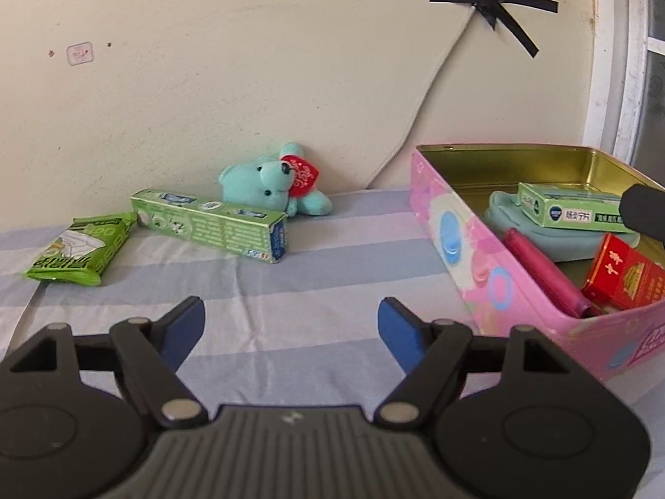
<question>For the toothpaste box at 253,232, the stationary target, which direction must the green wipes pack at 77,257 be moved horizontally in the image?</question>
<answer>Right.</answer>
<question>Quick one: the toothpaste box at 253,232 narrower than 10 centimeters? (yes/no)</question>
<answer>Yes.</answer>
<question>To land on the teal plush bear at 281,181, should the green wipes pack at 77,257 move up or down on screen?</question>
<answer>Up.</answer>
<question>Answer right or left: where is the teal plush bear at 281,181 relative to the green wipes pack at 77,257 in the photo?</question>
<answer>Right.</answer>
